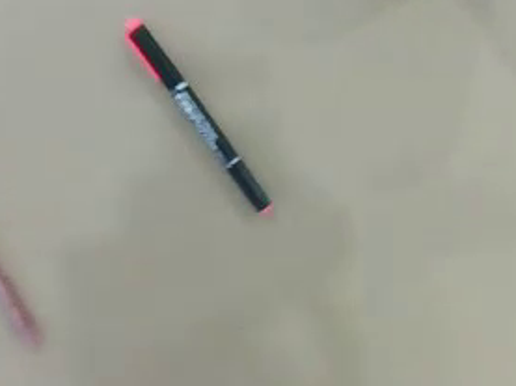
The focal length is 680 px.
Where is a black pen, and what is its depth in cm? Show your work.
Pixel: (142, 41)
Endpoints: (127, 21), (270, 212)
Size in the image = √((270 − 127)² + (212 − 21)²) = 239 px
True size ≈ 13.9 cm
Distance = focal length × true size / size in the image = 680 × 13.9 / 239 = 39.5 cm
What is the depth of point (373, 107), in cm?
39.2
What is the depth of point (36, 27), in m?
0.38
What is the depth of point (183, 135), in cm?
38.9
